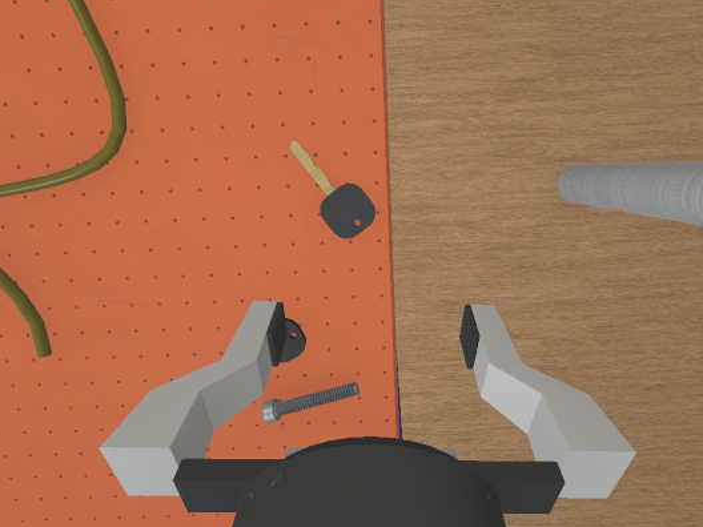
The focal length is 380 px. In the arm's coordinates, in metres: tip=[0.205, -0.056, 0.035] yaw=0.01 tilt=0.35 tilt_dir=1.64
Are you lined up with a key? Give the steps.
Key: at (338, 200)
Spot straight below the gripper: (377, 274)
Error right in the image ~ -0.022 m
Error up in the image ~ 0.041 m
Image right, in the arm's axes = (cos(yaw), sin(yaw)) = (cos(0.01), sin(0.01)) = (1.000, 0.010)
Image up, in the arm's axes = (-sin(yaw), cos(yaw)) = (-0.010, 1.000)
Move = error right * image right + error up * image up = -0.022 * (1.000, 0.010) + 0.041 * (-0.010, 1.000) = (-0.022, 0.041) m
Goal = tip + move = (0.205, -0.056) + (-0.022, 0.041) = (0.183, -0.015) m
Length of the move = sqrt((-0.022)**2 + 0.041**2) = 0.047 m
Lined up (within 0.02 m)? 0.047 >= 0.02, so no
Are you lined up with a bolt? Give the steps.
Bolt: at (306, 401)
Spot straight below the gripper: (377, 274)
Error right in the image ~ -0.040 m
Error up in the image ~ -0.076 m
Image right, in the arm's axes = (cos(yaw), sin(yaw)) = (cos(0.01), sin(0.01)) = (1.000, 0.010)
Image up, in the arm's axes = (-sin(yaw), cos(yaw)) = (-0.010, 1.000)
Move = error right * image right + error up * image up = -0.040 * (1.000, 0.010) + (-0.076) * (-0.010, 1.000) = (-0.039, -0.076) m
Goal = tip + move = (0.205, -0.056) + (-0.039, -0.076) = (0.166, -0.132) m
Length of the move = sqrt((-0.039)**2 + (-0.076)**2) = 0.085 m
Lined up (within 0.02 m)? 0.085 >= 0.02, so no
